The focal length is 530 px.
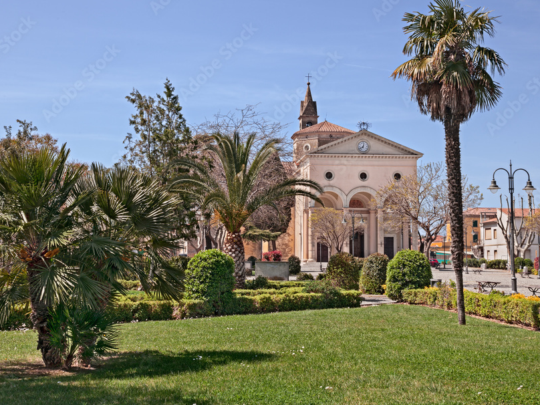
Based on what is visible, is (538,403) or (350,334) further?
(350,334)

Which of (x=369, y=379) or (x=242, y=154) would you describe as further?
(x=242, y=154)

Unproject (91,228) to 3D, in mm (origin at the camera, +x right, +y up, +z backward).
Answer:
(-2796, -415, -8269)

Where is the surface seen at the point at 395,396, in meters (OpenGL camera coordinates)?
(1.47, -2.28, -6.31)

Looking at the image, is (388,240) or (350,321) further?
(388,240)

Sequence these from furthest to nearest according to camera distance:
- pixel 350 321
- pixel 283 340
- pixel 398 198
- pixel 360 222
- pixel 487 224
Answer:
pixel 487 224 > pixel 360 222 > pixel 398 198 > pixel 350 321 > pixel 283 340

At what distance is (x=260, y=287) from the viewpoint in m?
19.4

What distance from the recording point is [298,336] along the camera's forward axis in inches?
412

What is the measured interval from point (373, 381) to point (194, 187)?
43.0 ft

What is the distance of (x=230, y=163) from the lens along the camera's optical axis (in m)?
18.5

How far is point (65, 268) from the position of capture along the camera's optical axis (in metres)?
7.22

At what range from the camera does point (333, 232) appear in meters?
45.3

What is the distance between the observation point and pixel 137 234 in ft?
27.2

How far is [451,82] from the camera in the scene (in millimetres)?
12267

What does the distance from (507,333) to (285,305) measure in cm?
661

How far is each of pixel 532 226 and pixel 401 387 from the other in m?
44.1

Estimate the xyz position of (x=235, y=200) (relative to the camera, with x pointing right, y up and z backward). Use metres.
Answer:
(-1.19, 0.08, -18.20)

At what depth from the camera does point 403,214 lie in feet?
111

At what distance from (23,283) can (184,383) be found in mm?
3009

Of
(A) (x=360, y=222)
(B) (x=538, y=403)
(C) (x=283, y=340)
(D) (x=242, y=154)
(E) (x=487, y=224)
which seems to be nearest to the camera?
(B) (x=538, y=403)

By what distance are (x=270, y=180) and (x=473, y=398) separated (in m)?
27.0

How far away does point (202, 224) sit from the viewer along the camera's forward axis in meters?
28.3

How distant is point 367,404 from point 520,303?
8298 mm
